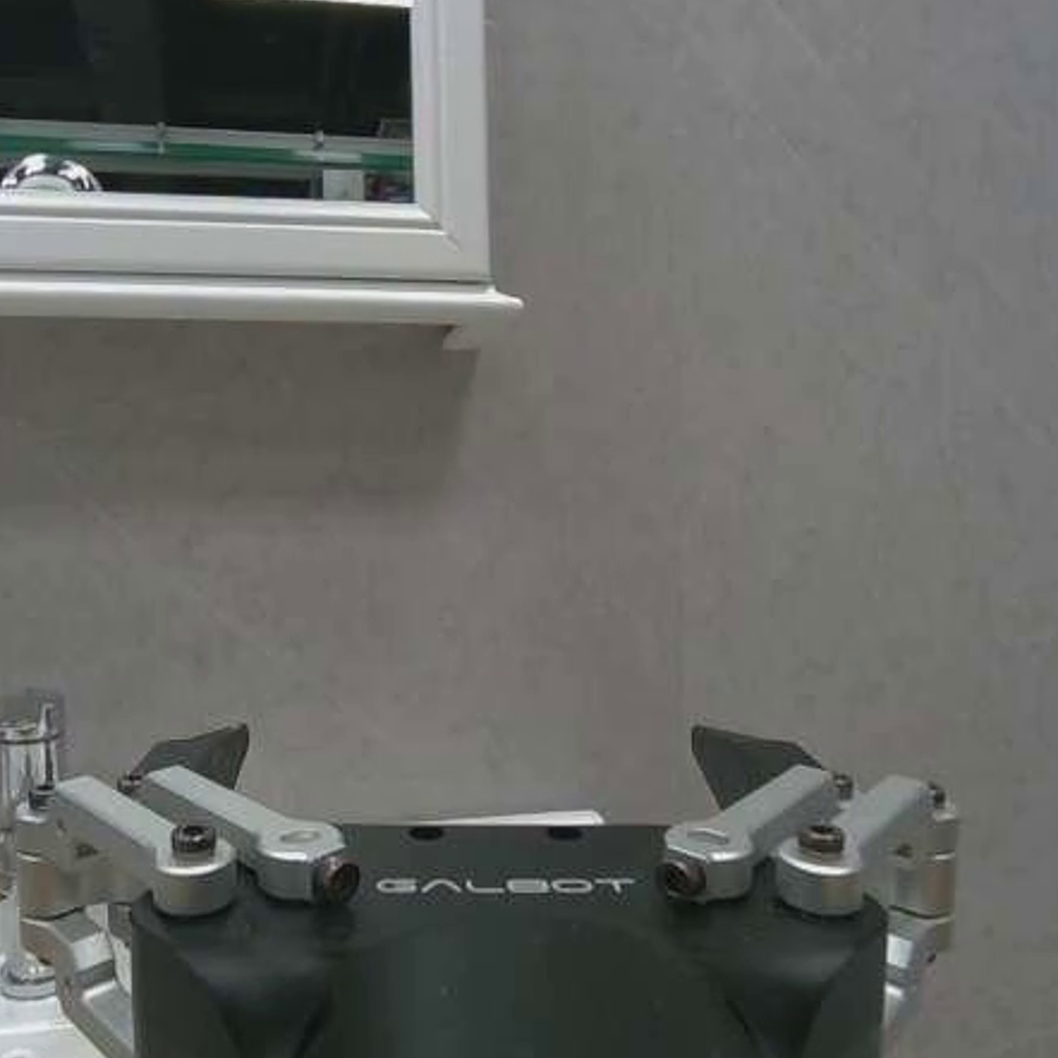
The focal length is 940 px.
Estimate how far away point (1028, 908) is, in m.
0.817
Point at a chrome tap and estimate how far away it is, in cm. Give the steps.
Location: (25, 724)
Edges: (4, 991), (17, 692)
Size in the image = sqrt((17 - 4)^2 + (991 - 692)^2) = 299 px
Real size ≈ 19.7 cm
Distance = focal length * real size / size in the image = 940 * 19.7 / 299 = 61.9 cm
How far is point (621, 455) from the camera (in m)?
0.747
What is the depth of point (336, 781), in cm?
71.0
